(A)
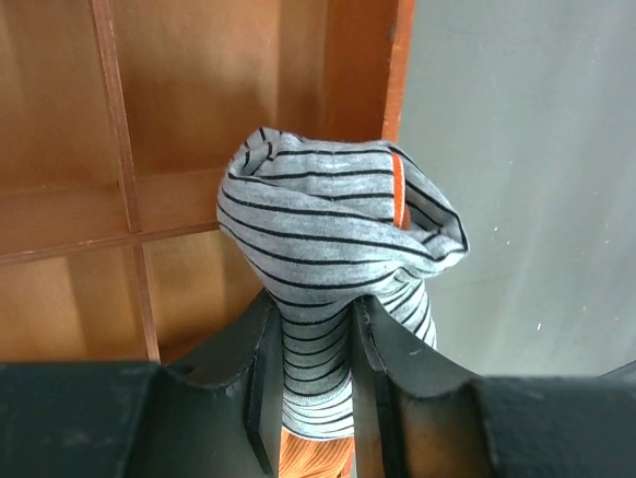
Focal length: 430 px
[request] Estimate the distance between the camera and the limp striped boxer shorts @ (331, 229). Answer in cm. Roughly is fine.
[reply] 11
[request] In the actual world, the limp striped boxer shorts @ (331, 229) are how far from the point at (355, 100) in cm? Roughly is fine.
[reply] 7
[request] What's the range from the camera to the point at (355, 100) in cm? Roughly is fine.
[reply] 16
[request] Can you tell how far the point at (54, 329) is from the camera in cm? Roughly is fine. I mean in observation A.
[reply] 17
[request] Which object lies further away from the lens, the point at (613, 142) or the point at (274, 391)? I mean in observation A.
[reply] point at (613, 142)
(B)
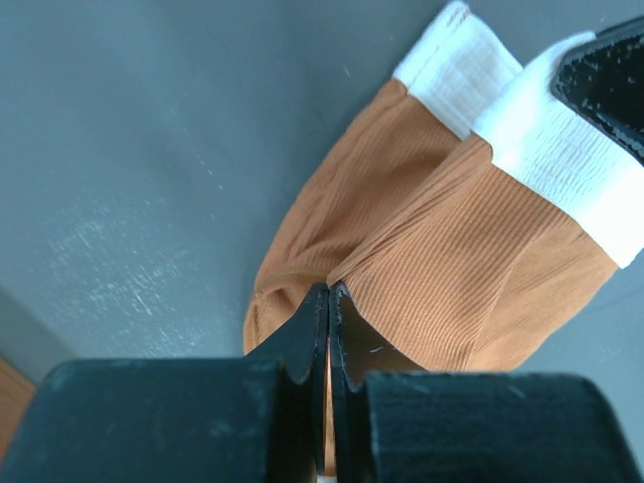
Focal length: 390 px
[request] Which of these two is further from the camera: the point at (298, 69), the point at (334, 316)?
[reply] point at (298, 69)
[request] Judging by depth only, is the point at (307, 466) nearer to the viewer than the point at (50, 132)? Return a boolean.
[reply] true
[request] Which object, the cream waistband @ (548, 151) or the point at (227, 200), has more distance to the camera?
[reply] point at (227, 200)
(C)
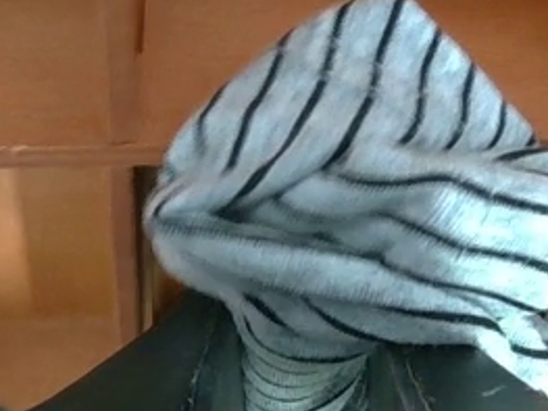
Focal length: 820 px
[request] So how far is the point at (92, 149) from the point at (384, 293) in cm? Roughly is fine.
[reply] 4
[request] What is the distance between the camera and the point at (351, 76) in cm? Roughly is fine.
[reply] 10
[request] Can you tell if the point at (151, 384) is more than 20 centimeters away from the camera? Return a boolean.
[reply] false
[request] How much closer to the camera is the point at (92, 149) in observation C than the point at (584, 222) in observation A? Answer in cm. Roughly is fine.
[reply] 22
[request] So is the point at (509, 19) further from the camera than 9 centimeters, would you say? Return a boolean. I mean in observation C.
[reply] true
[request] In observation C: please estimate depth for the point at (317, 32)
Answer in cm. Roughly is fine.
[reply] 11
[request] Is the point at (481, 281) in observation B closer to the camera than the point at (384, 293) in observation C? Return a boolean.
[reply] false
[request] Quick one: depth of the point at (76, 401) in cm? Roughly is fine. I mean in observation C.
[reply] 8
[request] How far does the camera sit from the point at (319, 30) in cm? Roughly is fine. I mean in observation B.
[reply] 15
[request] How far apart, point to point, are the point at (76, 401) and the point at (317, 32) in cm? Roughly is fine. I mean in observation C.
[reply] 5
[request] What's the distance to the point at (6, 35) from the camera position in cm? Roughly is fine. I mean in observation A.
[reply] 12
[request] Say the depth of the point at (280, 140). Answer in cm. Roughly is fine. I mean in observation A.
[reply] 11
